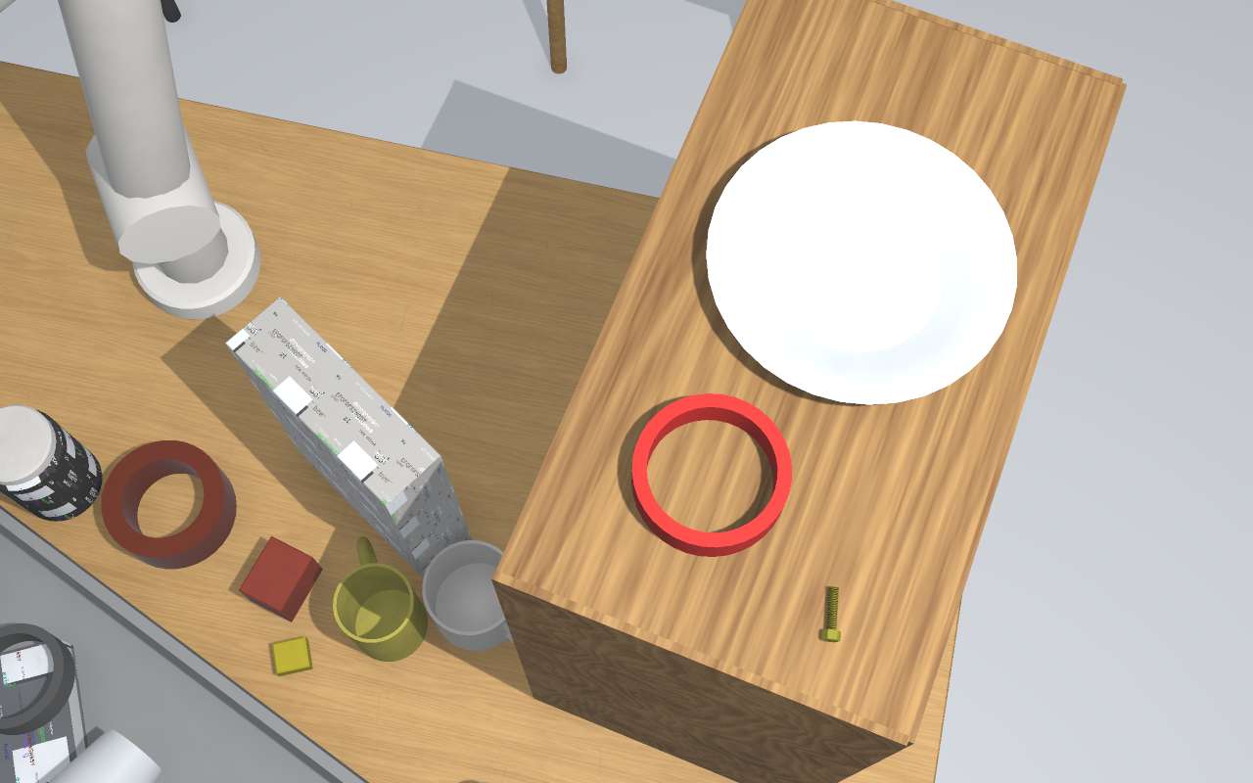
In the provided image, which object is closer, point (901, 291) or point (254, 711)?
point (901, 291)

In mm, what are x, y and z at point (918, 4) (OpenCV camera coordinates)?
(524, -694, 2555)

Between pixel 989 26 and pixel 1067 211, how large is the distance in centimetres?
175.3

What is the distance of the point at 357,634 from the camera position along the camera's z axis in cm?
132.8

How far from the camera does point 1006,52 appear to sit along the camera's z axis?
95.1 cm

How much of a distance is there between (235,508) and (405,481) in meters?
0.36

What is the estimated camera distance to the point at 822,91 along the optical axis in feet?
3.08

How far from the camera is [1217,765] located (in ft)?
6.93

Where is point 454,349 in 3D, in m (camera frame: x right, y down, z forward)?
(-0.172, -0.042, 1.429)

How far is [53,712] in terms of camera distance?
1.25m

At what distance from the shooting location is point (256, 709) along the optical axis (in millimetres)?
1234

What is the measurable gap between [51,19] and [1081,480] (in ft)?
6.34

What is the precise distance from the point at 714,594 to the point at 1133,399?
167.1cm

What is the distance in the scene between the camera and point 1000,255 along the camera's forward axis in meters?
0.88

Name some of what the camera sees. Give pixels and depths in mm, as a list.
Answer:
- bolt [832,617]: 815 mm

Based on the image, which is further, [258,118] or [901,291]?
[258,118]

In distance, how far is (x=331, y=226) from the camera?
4.835 feet

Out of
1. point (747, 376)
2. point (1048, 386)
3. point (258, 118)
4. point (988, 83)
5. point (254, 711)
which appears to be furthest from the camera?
point (1048, 386)
